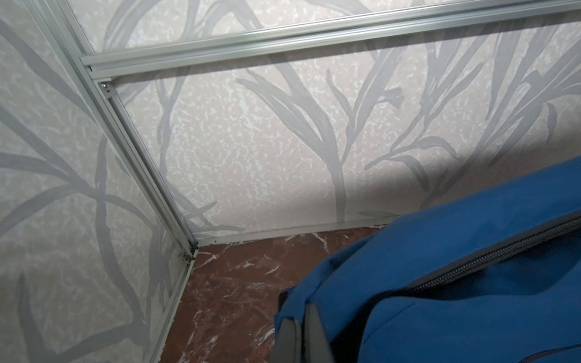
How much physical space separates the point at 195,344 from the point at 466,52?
2.157 ft

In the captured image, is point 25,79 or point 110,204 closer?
point 25,79

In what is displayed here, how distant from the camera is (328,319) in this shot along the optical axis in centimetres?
9.8

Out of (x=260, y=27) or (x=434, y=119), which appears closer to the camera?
(x=260, y=27)

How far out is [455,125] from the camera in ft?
1.524

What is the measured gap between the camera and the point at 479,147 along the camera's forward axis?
0.490 meters

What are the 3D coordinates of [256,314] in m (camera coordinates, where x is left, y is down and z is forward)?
(0.061, 0.226, 0.445)

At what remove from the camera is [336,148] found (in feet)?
1.623

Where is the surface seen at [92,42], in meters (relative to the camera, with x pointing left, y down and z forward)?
(0.304, -0.201, 0.390)

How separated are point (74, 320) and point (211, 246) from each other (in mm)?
258

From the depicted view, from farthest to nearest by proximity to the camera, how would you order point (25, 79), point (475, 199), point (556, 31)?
point (556, 31) > point (25, 79) > point (475, 199)

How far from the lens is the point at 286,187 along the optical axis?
1.797 feet

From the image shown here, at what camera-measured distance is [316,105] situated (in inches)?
17.55

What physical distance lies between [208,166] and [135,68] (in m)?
0.201

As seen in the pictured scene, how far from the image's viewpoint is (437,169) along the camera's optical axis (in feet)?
1.706

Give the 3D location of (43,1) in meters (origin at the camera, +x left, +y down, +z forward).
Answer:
(0.331, -0.228, 0.344)

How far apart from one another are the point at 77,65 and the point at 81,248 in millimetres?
257

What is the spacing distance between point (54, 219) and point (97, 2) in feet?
0.962

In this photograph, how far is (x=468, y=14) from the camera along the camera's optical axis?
13.14 inches

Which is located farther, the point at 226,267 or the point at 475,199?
the point at 226,267

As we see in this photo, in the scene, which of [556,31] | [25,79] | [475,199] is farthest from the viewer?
[556,31]

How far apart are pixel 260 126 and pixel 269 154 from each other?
6.1 cm

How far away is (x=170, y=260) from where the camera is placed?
1.903ft
